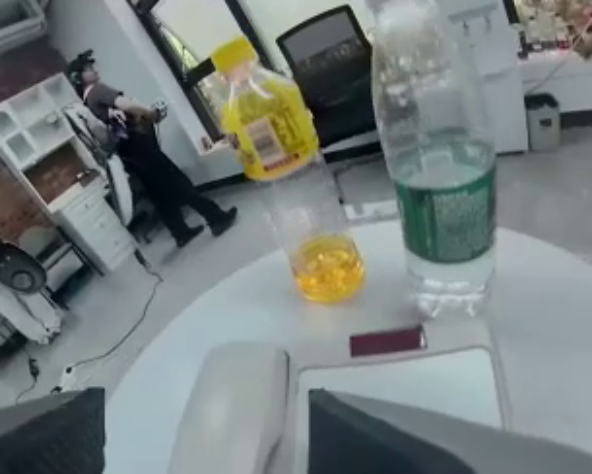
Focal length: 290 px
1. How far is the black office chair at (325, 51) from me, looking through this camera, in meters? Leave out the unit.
1.63
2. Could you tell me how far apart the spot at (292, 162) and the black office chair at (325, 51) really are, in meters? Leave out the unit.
1.77
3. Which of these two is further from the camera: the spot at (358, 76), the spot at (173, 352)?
spot at (358, 76)
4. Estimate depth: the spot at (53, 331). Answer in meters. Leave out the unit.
1.72
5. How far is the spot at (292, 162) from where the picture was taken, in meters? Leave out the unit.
0.21
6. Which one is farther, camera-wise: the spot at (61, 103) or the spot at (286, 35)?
spot at (61, 103)
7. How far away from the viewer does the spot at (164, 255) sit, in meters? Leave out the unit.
2.19
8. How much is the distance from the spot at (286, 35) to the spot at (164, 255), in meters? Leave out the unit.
1.82
